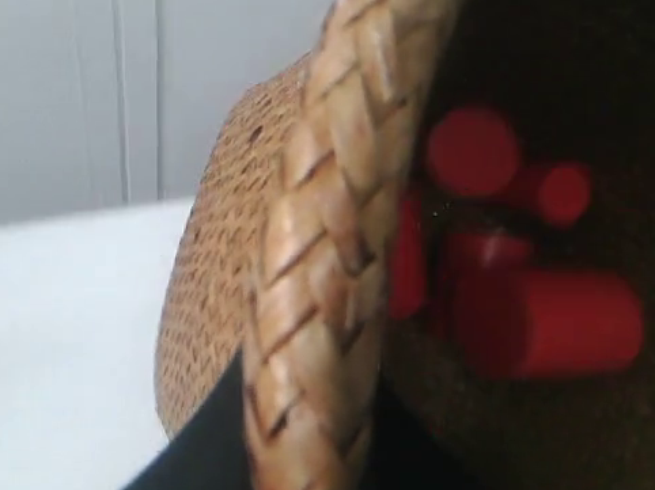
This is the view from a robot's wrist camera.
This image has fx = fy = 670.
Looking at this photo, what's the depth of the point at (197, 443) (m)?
Roughly 0.082 m from the viewpoint.
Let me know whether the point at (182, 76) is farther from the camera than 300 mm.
Yes
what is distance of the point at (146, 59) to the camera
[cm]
75.1 cm, roughly.
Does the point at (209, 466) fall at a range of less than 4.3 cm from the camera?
No
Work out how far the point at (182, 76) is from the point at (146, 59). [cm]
My estimate is 5.5 cm.
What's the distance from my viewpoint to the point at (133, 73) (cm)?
Roughly 75.3 cm from the viewpoint.
